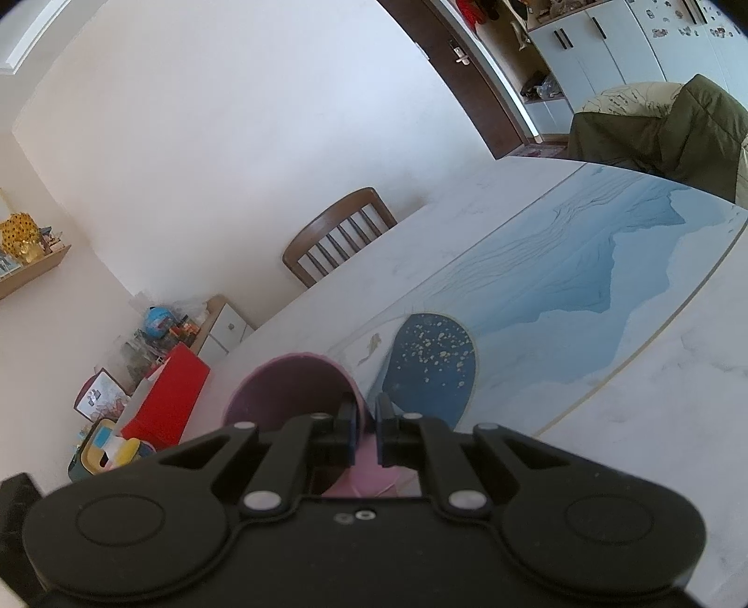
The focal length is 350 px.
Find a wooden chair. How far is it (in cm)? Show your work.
Pixel: (339, 233)
Endpoints: (289, 269), (382, 201)
Size in the image = √((382 - 289)² + (269 - 201)²) = 115 px
Real size ≈ 44.2 cm
Depth = focal length · real size / size in the image = 350 · 44.2 / 115 = 134.5 cm
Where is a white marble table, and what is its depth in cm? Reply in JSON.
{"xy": [631, 421], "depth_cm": 15.8}
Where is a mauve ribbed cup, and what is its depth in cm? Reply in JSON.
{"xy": [287, 395], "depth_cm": 15.5}
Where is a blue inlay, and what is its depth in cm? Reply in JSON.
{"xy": [561, 289], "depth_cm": 27.7}
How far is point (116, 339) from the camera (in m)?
1.089
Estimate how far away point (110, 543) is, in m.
0.036
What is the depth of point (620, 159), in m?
0.493
